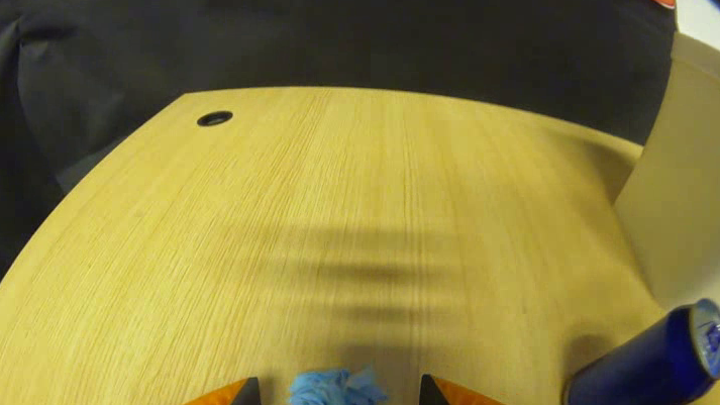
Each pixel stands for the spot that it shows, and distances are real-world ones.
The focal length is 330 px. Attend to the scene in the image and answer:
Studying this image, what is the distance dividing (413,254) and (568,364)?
0.141 metres

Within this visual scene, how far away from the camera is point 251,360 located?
0.146m

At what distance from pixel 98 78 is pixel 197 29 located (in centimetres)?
19.9

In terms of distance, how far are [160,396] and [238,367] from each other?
5.2cm

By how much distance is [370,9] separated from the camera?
37.8 cm

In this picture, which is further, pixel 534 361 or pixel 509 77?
pixel 509 77

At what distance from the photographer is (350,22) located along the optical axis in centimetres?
39.2

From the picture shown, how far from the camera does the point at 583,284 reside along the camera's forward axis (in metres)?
0.208

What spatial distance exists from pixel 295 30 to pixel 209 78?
16.2 centimetres

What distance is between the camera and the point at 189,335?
153 mm

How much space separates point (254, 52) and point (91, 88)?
300mm

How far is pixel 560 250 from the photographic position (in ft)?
0.767

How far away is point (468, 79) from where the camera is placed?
1.476 feet

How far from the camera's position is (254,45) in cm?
41.5

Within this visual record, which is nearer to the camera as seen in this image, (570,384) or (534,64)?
(570,384)

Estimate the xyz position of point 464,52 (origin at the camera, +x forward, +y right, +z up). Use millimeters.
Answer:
(421, 156, 261)

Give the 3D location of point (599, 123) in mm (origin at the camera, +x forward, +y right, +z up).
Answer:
(388, 370, 156)

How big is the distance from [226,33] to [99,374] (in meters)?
0.490

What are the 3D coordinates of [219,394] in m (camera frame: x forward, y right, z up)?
(0.105, -0.060, -0.091)

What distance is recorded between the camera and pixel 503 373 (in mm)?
150
